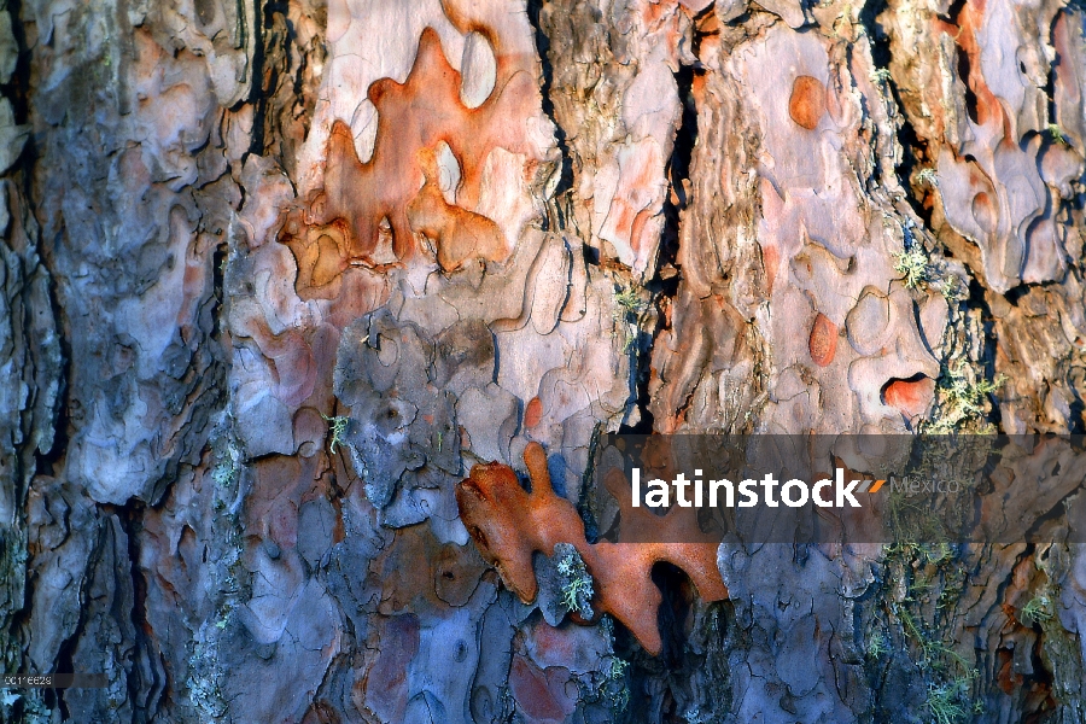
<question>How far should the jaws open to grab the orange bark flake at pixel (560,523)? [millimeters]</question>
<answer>43mm</answer>
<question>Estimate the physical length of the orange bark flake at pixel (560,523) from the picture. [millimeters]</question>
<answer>85mm</answer>
